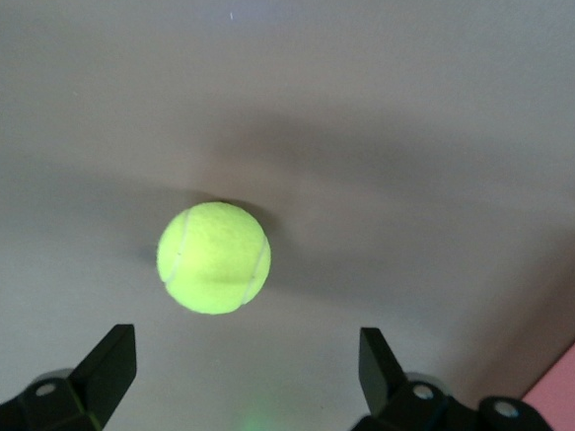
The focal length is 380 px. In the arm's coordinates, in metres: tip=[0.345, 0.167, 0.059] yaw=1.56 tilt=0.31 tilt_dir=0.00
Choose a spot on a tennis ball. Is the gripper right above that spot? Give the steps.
Tennis ball: pixel (214, 257)
Going straight down, the gripper lands at: (253, 286)
Error right in the image ≈ -0.018 m
Error up in the image ≈ 0.021 m
Image right, in the arm's axes = (cos(yaw), sin(yaw)) = (cos(1.56), sin(1.56)) = (0.011, 1.000)
Image up, in the arm's axes = (-sin(yaw), cos(yaw)) = (-1.000, 0.011)
Move = error right × image right + error up × image up = -0.018 × (0.011, 1.000) + 0.021 × (-1.000, 0.011) = (-0.021, -0.018) m
Target = tip + move = (0.345, 0.167) + (-0.021, -0.018) = (0.324, 0.149) m
Length of the move = √((-0.021)² + (-0.018)²) = 0.028 m
Lined up (within 0.02 m)? 0.028 ≥ 0.02, so no
